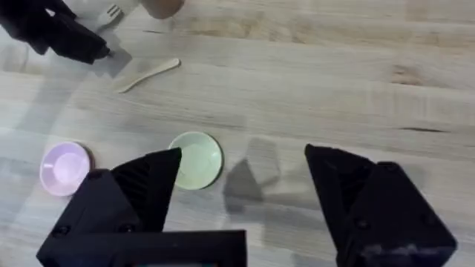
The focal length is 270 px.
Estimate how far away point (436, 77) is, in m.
0.35
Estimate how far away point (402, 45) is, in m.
0.37
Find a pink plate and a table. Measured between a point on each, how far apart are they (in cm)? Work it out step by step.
Pink plate: at (66, 165), depth ~ 40.2 cm
Table: at (245, 178), depth ~ 36.7 cm
Offset in the image plane ~ 26.5 cm
Depth offset = 40.2 - 36.7 = 3.5 cm
Total distance = sqrt(offset in the image plane**2 + depth offset**2) = sqrt(26.5**2 + 3.5**2) = 26.7 cm
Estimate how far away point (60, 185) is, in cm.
39.6
